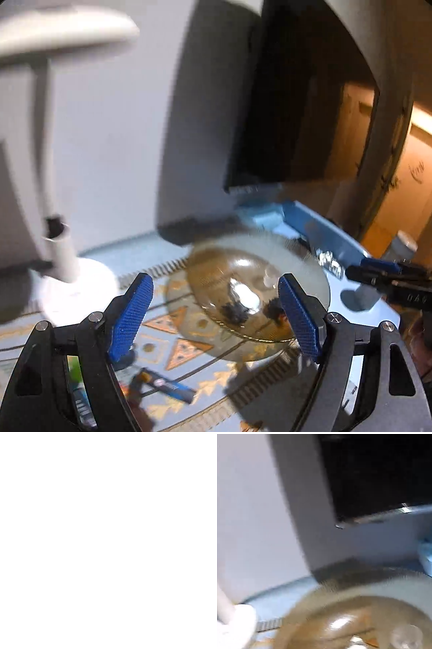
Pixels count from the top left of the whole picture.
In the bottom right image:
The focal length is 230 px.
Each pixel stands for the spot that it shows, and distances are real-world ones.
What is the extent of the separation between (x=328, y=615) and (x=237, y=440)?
1.177 ft

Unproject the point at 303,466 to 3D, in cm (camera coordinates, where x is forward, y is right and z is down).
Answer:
(39.1, -4.2, -13.7)

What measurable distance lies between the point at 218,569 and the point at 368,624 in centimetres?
35.7

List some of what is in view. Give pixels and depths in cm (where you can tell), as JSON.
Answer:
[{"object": "white desk lamp", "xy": [226, 630], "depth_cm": 43.3}, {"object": "small clear cup", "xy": [406, 641]}]

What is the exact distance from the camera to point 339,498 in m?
0.31

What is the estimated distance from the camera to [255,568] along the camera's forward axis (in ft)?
1.59

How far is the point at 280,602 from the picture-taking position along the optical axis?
0.48 metres

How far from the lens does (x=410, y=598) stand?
335 millimetres

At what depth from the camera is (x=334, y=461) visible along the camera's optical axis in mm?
290

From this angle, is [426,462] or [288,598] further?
[288,598]

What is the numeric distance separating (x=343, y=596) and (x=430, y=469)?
244mm

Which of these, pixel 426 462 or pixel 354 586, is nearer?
pixel 426 462

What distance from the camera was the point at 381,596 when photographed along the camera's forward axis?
1.183 ft

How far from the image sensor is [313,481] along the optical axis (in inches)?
15.91

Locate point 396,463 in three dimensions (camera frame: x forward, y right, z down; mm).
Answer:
(285, 90, -110)

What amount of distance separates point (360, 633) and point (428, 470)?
0.891 feet

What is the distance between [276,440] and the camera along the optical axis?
14.55 inches

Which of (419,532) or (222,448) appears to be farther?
(419,532)
